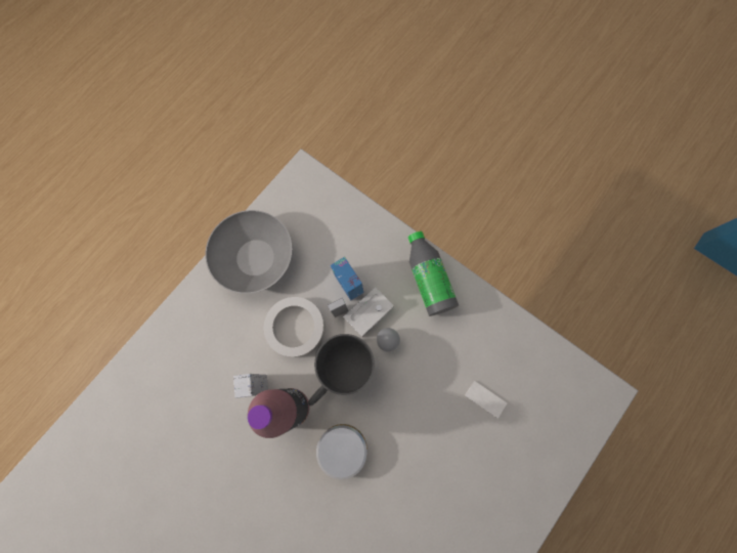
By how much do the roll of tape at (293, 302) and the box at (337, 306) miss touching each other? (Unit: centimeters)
1.9 cm.
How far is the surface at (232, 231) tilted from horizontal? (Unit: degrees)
44°.
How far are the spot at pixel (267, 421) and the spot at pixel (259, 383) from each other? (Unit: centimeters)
17.1 cm.
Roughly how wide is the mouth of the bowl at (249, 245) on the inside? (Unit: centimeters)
15.6 cm.
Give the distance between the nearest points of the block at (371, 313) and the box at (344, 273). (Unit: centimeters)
1.0 cm.
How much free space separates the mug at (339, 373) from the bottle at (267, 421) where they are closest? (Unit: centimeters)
0.6 cm.
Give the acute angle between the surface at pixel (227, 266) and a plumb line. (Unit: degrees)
51°.
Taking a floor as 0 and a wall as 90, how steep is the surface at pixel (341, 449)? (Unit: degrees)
0°.
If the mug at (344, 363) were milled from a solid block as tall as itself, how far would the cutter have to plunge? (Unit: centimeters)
8.1 cm.
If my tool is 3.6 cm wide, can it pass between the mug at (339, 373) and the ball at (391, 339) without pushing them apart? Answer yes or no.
No.
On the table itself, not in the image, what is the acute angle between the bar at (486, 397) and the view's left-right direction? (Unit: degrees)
35°.
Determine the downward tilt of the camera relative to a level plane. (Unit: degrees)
76°.
